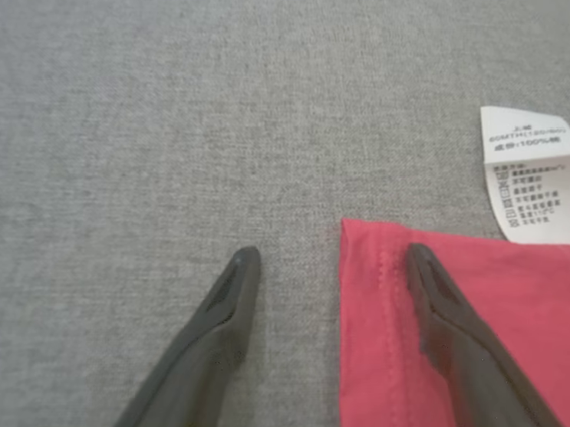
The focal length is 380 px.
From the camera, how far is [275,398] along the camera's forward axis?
87mm

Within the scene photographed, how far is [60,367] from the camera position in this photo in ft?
0.296

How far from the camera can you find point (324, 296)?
0.318ft

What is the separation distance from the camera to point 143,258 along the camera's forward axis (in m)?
0.102

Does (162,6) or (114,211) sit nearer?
(114,211)

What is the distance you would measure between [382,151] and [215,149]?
52mm

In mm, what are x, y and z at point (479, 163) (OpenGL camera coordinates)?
(64, 17, -117)

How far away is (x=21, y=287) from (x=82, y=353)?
24 mm

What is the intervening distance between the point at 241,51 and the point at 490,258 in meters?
0.108

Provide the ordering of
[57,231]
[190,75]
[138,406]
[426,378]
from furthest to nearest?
[190,75]
[57,231]
[426,378]
[138,406]

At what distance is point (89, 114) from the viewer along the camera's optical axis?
123 mm

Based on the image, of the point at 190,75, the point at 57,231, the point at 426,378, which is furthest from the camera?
the point at 190,75

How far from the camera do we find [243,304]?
0.279 ft

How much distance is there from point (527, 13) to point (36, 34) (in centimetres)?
20.1

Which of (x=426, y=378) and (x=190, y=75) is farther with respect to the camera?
(x=190, y=75)

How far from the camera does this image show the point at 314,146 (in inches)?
4.66

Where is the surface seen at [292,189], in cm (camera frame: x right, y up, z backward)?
(0.2, 0.7, -11.1)

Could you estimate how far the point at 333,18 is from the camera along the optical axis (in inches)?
5.84

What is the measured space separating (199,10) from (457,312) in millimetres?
140

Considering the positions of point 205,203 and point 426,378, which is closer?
point 426,378

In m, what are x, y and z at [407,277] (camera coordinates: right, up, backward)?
(0.033, -0.017, -0.096)

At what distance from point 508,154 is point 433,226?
37 mm

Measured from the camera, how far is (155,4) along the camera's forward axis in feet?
0.487
